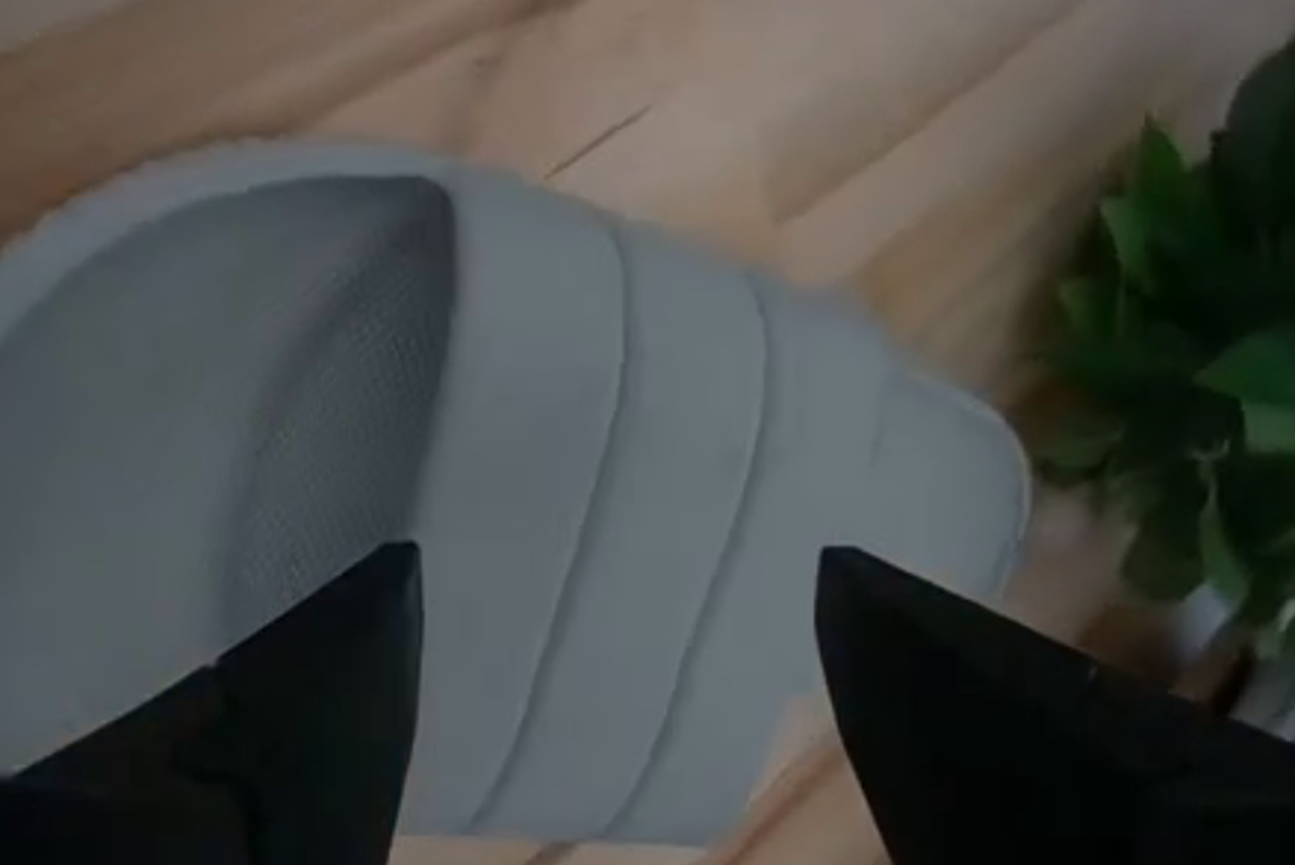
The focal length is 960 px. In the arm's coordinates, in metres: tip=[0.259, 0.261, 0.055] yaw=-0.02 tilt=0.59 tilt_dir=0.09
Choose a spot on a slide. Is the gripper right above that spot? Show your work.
Slide: at (446, 453)
Going straight down, the gripper lands at: (555, 557)
Error right in the picture ~ -0.012 m
Error up in the picture ~ 0.015 m
Picture right, in the arm's axes = (cos(yaw), sin(yaw)) = (cos(-0.02), sin(-0.02)) = (1.000, -0.020)
Picture up, in the arm's axes = (-sin(yaw), cos(yaw)) = (0.020, 1.000)
Move = error right * picture right + error up * picture up = -0.012 * (1.000, -0.020) + 0.015 * (0.020, 1.000) = (-0.012, 0.015) m
Goal = tip + move = (0.259, 0.261) + (-0.012, 0.015) = (0.247, 0.276) m
Distance to move = sqrt((-0.012)**2 + 0.015**2) = 0.019 m
Lined up (within 0.02 m)? 0.019 < 0.02, so yes
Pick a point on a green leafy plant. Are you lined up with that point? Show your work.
Green leafy plant: at (1284, 335)
Going straight down, the gripper lands at: (555, 557)
Error right in the picture ~ 0.211 m
Error up in the picture ~ 0.006 m
Picture right, in the arm's axes = (cos(yaw), sin(yaw)) = (cos(-0.02), sin(-0.02)) = (1.000, -0.020)
Picture up, in the arm's axes = (-sin(yaw), cos(yaw)) = (0.020, 1.000)
Move = error right * picture right + error up * picture up = 0.211 * (1.000, -0.020) + 0.006 * (0.020, 1.000) = (0.211, 0.002) m
Goal = tip + move = (0.259, 0.261) + (0.211, 0.002) = (0.470, 0.263) m
Distance to move = sqrt(0.211**2 + 0.002**2) = 0.211 m
Lined up (within 0.02 m)? 0.211 >= 0.02, so no
